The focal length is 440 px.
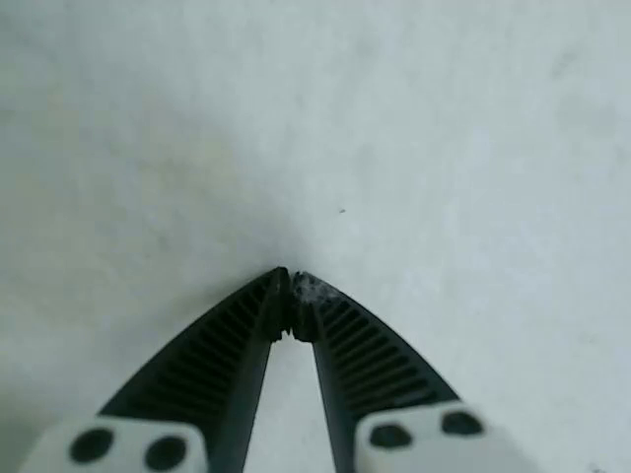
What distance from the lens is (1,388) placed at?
130 millimetres

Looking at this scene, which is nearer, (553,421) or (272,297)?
(272,297)

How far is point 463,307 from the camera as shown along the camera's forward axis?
16.2 centimetres

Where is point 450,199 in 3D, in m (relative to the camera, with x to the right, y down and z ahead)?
(0.042, -0.012, 0.148)

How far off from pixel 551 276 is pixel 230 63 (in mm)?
136

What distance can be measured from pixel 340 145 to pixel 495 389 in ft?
0.379

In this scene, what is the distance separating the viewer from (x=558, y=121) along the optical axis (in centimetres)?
15.0

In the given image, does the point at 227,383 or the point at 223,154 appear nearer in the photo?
the point at 227,383

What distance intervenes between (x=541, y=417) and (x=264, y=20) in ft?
0.607

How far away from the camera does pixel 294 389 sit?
0.518ft

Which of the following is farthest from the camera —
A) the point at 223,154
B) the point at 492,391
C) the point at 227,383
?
the point at 492,391

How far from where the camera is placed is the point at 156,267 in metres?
0.131

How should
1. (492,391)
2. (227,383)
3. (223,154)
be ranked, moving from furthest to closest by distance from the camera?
(492,391), (223,154), (227,383)

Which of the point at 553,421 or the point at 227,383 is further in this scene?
the point at 553,421

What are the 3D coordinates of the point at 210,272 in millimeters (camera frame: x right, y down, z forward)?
(-35, 11, 135)

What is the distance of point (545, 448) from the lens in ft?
0.635

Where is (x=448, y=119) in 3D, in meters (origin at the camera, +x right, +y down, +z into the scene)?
(0.039, -0.037, 0.141)

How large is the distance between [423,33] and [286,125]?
4.9 cm

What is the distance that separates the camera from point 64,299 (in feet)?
0.418

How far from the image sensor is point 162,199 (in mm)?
126

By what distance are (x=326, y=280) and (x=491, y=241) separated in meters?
0.060

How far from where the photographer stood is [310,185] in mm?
135
